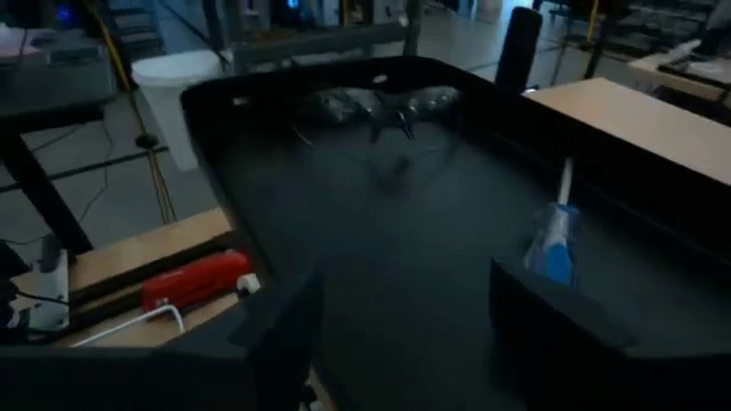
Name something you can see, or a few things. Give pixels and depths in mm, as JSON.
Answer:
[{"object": "blue-handled screwdriver", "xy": [553, 239], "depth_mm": 179}]

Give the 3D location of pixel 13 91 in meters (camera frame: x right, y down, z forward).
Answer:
(-0.741, -0.240, 0.761)

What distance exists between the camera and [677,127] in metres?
1.151

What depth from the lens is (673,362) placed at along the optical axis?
4.7 centimetres

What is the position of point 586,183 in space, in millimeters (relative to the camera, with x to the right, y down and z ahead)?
(150, -16, 251)

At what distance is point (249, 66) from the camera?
2026 mm

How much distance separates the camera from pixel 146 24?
3.480 metres

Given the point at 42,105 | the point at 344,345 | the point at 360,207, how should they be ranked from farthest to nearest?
the point at 42,105, the point at 360,207, the point at 344,345

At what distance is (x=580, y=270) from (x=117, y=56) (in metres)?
1.187

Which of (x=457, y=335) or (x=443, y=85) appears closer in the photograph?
(x=457, y=335)

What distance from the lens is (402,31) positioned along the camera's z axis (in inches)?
93.10

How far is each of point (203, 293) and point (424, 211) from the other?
520 millimetres

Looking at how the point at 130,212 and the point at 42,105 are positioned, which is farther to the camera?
the point at 130,212

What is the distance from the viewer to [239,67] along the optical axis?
2.006 metres

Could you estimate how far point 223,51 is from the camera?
2.121 metres

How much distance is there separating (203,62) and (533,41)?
168.2 cm

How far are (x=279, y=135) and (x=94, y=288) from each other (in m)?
0.570

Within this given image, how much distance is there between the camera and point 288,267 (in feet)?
0.568
